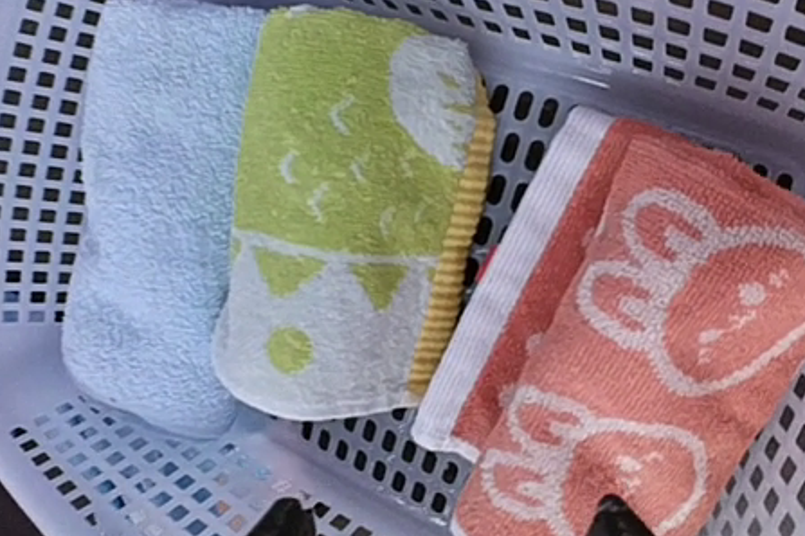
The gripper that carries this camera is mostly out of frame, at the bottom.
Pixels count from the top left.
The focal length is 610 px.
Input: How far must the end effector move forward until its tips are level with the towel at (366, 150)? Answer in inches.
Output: 4.3 in.
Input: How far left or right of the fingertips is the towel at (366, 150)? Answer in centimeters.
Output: From here, 2.3 cm to the left.
